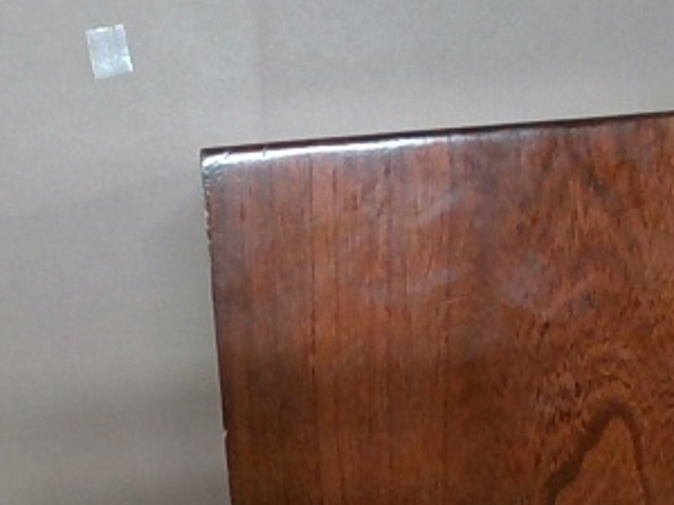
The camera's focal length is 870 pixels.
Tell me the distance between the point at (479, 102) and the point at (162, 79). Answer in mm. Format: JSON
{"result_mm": 197}

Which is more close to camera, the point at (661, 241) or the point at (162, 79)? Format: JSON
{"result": "point at (661, 241)"}

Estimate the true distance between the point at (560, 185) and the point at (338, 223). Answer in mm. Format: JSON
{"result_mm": 88}

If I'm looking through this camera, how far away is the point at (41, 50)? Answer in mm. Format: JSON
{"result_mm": 527}

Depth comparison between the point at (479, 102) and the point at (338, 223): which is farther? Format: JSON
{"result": "point at (479, 102)"}

